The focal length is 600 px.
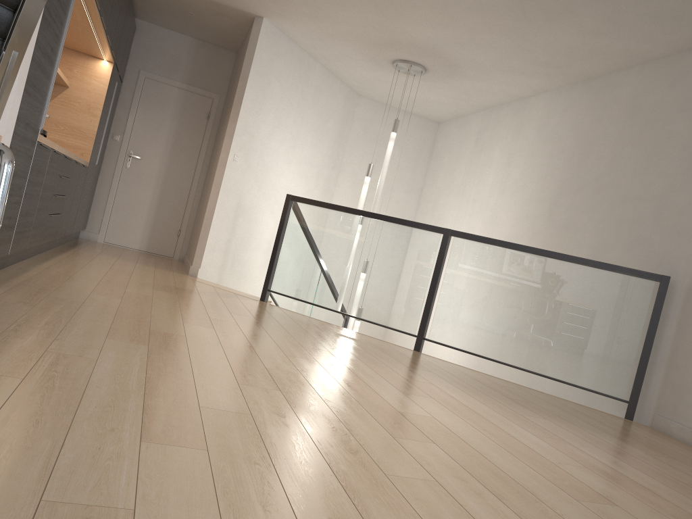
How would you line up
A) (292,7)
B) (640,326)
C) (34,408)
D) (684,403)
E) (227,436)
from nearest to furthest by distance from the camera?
1. (34,408)
2. (227,436)
3. (684,403)
4. (640,326)
5. (292,7)

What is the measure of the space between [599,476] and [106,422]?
1.89 metres

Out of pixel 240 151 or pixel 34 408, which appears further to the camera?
pixel 240 151

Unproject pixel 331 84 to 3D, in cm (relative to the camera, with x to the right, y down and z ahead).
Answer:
(-18, -216, 737)

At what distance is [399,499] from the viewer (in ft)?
5.41

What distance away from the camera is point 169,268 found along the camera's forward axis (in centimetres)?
623

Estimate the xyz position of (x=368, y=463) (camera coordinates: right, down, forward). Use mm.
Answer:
(71, 637, 1873)

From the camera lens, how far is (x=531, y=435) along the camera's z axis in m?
2.83

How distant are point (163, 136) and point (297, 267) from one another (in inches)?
123

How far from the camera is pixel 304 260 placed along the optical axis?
5311mm

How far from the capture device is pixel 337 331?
4720 millimetres

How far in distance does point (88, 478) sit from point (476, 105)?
6.59 metres

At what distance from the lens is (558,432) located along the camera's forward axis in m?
3.06

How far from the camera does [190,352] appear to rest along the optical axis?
2744 mm

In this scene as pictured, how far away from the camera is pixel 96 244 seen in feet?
22.3

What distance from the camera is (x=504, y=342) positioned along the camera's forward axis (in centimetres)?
447

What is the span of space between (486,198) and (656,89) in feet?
7.55

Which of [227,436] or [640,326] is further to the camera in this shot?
[640,326]

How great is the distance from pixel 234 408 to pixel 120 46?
5.27m

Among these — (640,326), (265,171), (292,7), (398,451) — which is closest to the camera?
(398,451)

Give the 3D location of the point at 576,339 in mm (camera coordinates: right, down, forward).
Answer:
(1631, 568, 4248)

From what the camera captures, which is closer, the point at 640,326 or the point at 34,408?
the point at 34,408

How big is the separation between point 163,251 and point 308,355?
15.0 feet
